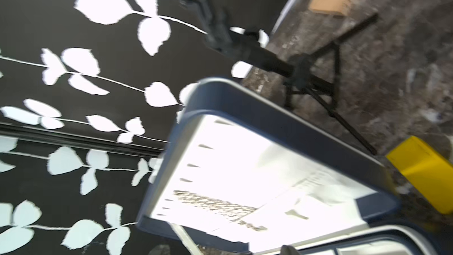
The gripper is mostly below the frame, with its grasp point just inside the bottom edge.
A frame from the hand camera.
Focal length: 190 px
Prompt: In 3D, how far are the fingertips from the yellow block near column 434, row 176? Reply in plain English.
Response: 7.6 inches in a straight line.

